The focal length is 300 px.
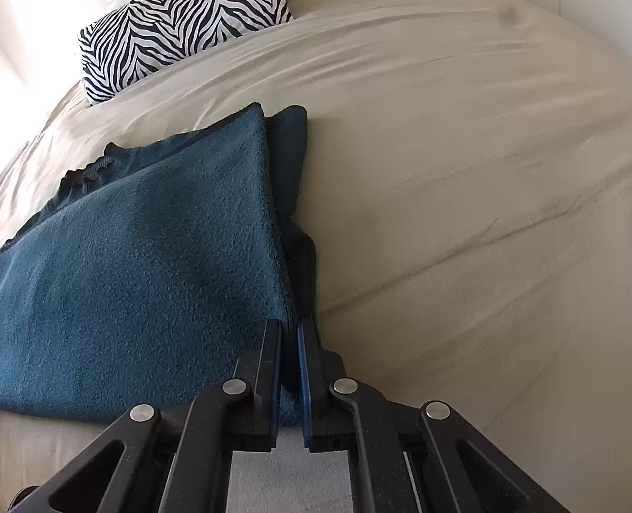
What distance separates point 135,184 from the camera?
221 millimetres

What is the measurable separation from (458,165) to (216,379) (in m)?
0.20

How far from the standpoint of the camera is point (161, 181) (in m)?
0.21

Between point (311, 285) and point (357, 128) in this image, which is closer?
point (311, 285)

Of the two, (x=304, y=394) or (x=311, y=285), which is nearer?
(x=304, y=394)

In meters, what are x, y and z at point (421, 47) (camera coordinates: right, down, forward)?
(0.137, -0.253, 0.283)

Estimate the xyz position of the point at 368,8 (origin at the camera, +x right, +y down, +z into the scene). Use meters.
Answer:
(0.116, -0.474, 0.421)

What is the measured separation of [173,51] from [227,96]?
0.43 meters

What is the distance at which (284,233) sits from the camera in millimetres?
168

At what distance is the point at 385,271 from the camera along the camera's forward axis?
0.15 meters

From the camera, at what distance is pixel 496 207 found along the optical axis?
6.16 inches

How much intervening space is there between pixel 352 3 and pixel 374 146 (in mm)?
552

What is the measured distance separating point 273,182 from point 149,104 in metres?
0.36

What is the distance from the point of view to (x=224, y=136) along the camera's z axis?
23.0 centimetres

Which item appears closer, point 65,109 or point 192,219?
point 192,219

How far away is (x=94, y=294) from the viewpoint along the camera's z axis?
0.17 m

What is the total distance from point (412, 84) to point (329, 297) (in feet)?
0.74

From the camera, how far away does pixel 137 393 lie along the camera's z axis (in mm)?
130

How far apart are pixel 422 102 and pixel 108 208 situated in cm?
29.1

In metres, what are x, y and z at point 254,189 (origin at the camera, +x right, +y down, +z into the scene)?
(-0.038, -0.041, 0.177)

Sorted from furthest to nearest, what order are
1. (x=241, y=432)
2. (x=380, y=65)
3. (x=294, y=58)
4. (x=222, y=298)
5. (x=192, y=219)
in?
(x=294, y=58) > (x=380, y=65) > (x=192, y=219) > (x=222, y=298) > (x=241, y=432)

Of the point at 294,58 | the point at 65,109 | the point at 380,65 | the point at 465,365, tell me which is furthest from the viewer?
the point at 65,109

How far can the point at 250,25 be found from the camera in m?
0.50
